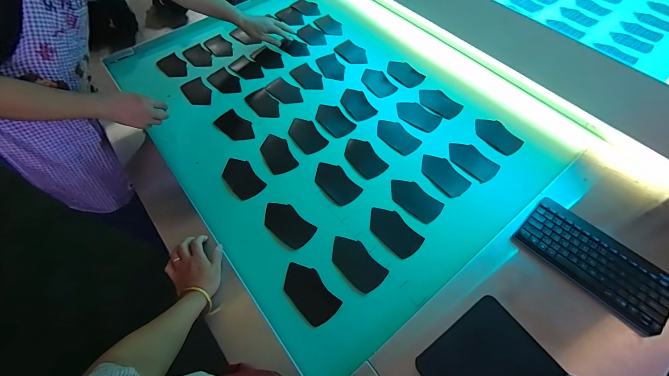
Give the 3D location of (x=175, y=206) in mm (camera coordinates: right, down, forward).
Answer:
(-534, 64, 1019)

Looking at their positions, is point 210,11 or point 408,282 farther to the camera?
point 210,11

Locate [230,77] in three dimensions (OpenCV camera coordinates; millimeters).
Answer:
(-349, -372, 1023)

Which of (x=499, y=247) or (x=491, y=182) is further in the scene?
(x=491, y=182)

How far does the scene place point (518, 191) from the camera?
0.764 m

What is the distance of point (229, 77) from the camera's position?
3.369 ft

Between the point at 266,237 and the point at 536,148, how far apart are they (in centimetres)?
76.1

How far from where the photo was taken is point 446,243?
69.6 cm

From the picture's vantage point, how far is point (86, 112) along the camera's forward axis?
80.3cm

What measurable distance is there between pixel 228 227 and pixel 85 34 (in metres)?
0.598

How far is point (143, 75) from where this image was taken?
1.027m

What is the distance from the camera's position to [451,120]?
903 millimetres

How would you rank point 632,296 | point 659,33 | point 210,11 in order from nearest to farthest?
point 632,296 → point 210,11 → point 659,33

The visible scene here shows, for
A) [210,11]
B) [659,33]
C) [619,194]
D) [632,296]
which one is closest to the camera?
[632,296]

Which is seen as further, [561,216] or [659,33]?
[659,33]

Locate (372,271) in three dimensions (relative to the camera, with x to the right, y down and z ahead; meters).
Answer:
(0.083, 0.181, 0.662)

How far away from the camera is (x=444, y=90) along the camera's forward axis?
95.7cm

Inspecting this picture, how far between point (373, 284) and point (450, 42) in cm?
92.2

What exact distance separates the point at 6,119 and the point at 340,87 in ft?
2.765

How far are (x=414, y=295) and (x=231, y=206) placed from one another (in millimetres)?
475

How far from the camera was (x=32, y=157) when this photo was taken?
2.607ft

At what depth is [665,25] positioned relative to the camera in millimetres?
1133

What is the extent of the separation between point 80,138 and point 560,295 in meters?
1.225
